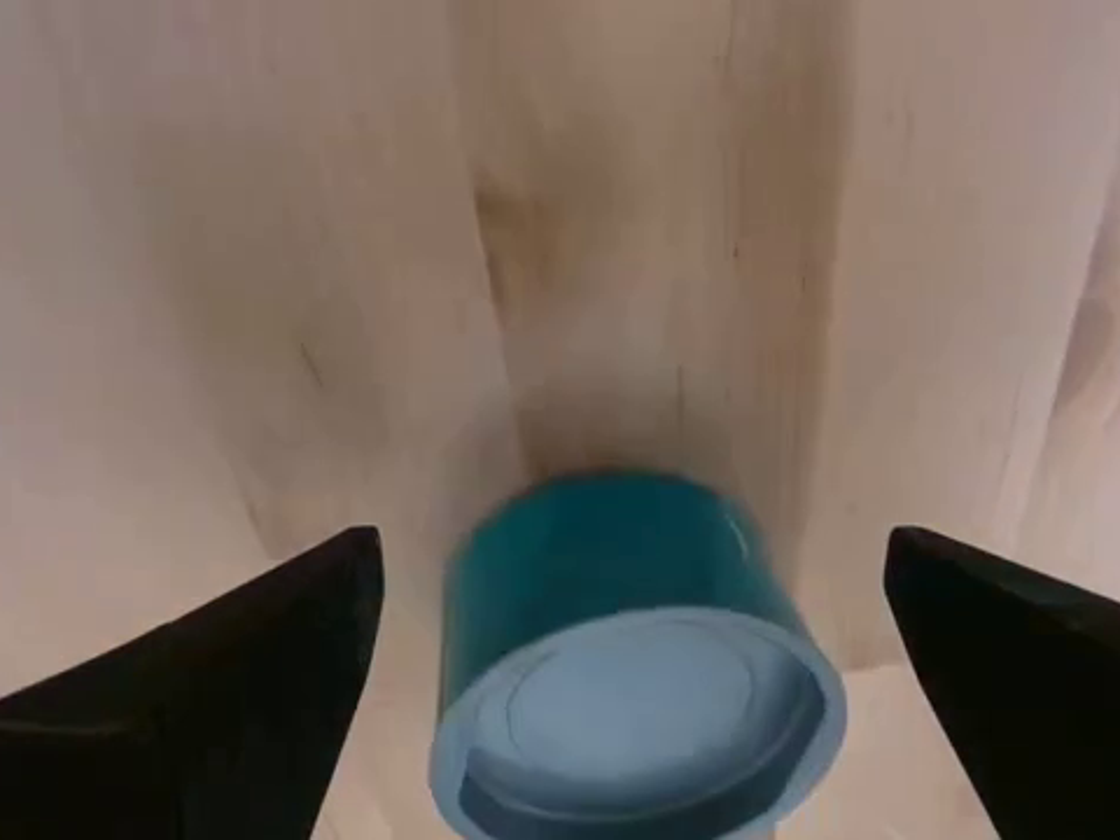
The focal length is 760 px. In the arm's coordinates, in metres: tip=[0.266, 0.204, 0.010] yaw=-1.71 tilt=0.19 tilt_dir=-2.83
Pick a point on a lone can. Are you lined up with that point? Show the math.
Lone can: at (635, 649)
Where the gripper would land: (648, 552)
Gap right in the image ≈ -0.003 m
Gap up in the image ≈ -0.005 m
Image right, in the arm's axes = (cos(yaw), sin(yaw)) = (cos(-1.71), sin(-1.71)) = (-0.139, -0.990)
Image up, in the arm's axes = (-sin(yaw), cos(yaw)) = (0.990, -0.139)
Move = gap right × image right + gap up × image up = -0.003 × (-0.139, -0.990) + (-0.005) × (0.990, -0.139) = (-0.005, 0.004) m
Target = tip + move = (0.266, 0.204) + (-0.005, 0.004) = (0.261, 0.208) m
Length of the move = √((-0.005)² + 0.004²) = 0.006 m
Lined up (within 0.02 m)? 0.006 < 0.02, so yes
